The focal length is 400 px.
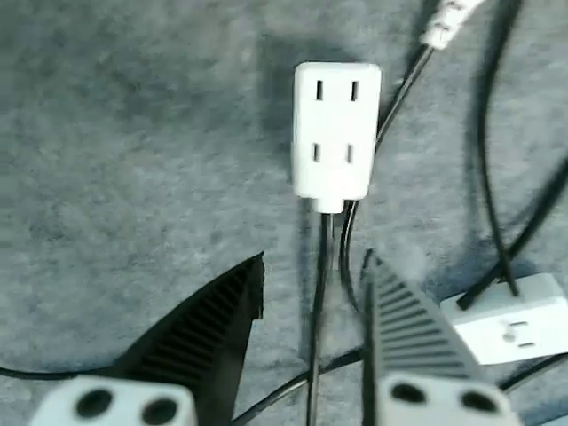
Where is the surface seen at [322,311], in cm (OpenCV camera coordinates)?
(1.9, 4.9, 19.9)

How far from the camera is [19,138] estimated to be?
7.21 inches

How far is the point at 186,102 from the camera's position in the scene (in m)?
0.171

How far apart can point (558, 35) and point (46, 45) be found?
0.674 feet

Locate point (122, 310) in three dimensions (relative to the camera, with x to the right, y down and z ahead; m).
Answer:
(-0.085, 0.051, 0.211)

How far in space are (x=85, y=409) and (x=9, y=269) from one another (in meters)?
0.174

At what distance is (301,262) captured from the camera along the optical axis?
19.2cm

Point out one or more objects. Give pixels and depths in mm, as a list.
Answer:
- white two-outlet socket (335, 130): 146 mm

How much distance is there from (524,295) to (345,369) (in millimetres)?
95

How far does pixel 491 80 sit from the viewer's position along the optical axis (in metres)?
0.160

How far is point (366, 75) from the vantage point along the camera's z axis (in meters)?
0.139

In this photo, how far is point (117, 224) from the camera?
0.639 feet

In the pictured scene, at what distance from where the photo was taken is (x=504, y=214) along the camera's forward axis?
0.177m

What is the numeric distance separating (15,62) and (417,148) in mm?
176

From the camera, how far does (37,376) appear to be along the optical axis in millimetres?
229
